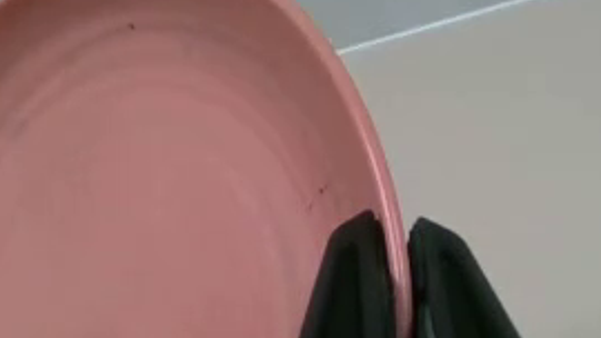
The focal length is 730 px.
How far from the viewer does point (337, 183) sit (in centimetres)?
13.2

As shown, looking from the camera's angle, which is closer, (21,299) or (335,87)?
(335,87)

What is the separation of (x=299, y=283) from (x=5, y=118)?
0.091 m

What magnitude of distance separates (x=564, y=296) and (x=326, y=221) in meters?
0.277

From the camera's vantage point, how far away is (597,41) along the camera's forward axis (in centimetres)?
54.0

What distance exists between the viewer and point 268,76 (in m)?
0.146

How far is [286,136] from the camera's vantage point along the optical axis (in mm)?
143

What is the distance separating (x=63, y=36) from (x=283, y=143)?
63 mm

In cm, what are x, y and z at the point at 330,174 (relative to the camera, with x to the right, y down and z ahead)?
(0.5, 0.1, 13.4)

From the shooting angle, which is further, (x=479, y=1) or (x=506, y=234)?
(x=479, y=1)

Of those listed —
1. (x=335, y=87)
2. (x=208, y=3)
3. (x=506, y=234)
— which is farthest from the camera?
(x=506, y=234)

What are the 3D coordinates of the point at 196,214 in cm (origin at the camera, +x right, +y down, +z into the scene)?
(-2.2, 1.0, 15.6)

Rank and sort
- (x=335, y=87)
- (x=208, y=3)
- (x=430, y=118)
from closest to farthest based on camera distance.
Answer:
1. (x=335, y=87)
2. (x=208, y=3)
3. (x=430, y=118)

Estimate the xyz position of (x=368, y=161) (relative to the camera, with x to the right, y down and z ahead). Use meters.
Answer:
(0.011, -0.001, 0.117)

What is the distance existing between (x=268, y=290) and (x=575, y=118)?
0.392 m

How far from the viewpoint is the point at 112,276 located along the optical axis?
0.165m

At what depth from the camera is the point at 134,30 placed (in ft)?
0.539

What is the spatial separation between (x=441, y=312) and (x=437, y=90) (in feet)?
1.623

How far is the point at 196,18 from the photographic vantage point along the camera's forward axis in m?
0.156

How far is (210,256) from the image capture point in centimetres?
15.2

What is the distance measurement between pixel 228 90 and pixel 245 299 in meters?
0.043

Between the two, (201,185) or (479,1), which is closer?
(201,185)

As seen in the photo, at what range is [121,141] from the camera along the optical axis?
0.169m
